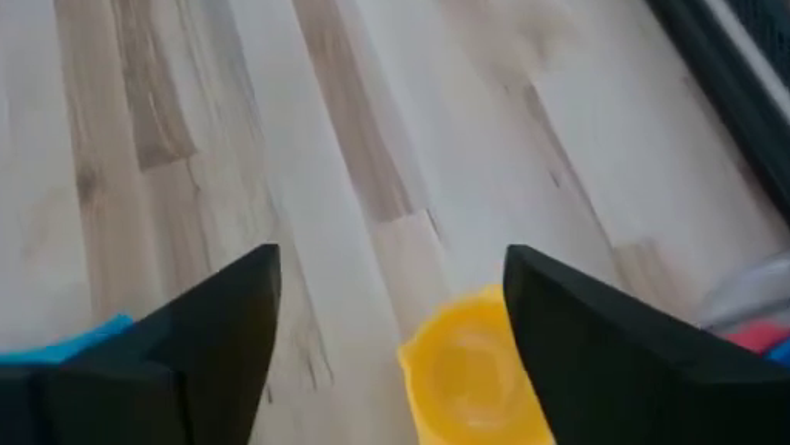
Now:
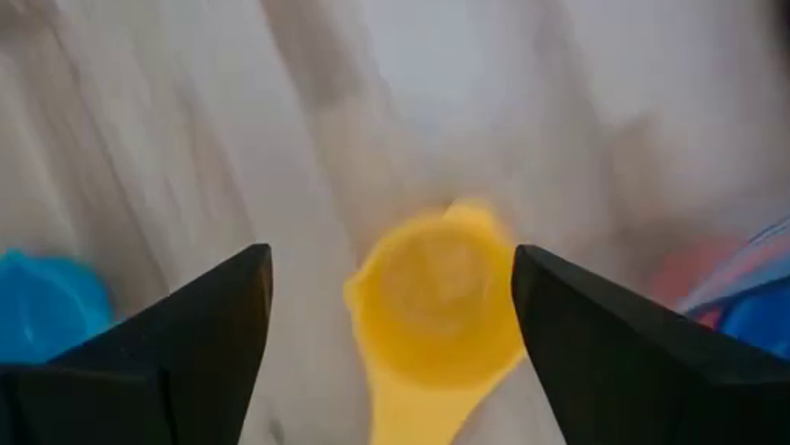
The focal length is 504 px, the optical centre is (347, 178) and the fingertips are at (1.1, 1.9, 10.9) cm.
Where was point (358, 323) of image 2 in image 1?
[406, 378]
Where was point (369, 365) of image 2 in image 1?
[416, 418]
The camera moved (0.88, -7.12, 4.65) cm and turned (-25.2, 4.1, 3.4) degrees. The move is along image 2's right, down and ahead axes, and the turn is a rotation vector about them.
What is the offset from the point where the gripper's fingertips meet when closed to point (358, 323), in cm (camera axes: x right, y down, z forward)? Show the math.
Same point in image 1: (406, 378)
Lens distortion: small
Without the rotation = (406, 378) rotated by (25.2, -4.1, -3.4) degrees = (371, 144)
Disparity in y = 144 − 323 = -179 px
Pixels from centre = 144 − 178 = -34 px
Depth = (focal length × move down − pixels from centre × move ahead) / disparity = (504 × (-7.12) − (-34) × 4.65) / (-179) = (-3588.48 − (-158.1)) / (-179) = -3430.38 / (-179) = 19.2 cm
Right of the camera = (x − centre x) × depth / focal length = (358 − 347) × 19.2 / 504 = 0.4 cm
Down from the camera = (y − centre y) × depth / focal length = (323 − 178) × 19.2 / 504 = 5.5 cm
From the fingertips = (right, down, depth) − fingertips = (0.4, 5.5, 19.2) − (1.1, 1.9, 10.9) = (-0.7, 3.6, 8.3) cm
Between the fingers? no
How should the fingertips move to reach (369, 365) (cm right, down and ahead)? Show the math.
Same point in image 1: (416, 418)
Lens distortion: small
Without the rotation = (416, 418) rotated by (25.2, -4.1, -3.4) degrees = (381, 177)
Disparity in y = 177 − 365 = -188 px
Pixels from centre = 177 − 178 = -1 px
Depth = (focal length × move down − pixels from centre × move ahead) / disparity = (504 × (-7.12) − (-1) × 4.65) / (-188) = (-3588.48 − (-4.65)) / (-188) = -3583.83 / (-188) = 19.1 cm
Right of the camera = (x − centre x) × depth / focal length = (369 − 347) × 19.1 / 504 = 0.8 cm
Down from the camera = (y − centre y) × depth / focal length = (365 − 178) × 19.1 / 504 = 7.1 cm
From the fingertips = (right, down, depth) − fingertips = (0.8, 7.1, 19.1) − (1.1, 1.9, 10.9) = (-0.3, 5.2, 8.2) cm
Between the fingers? no
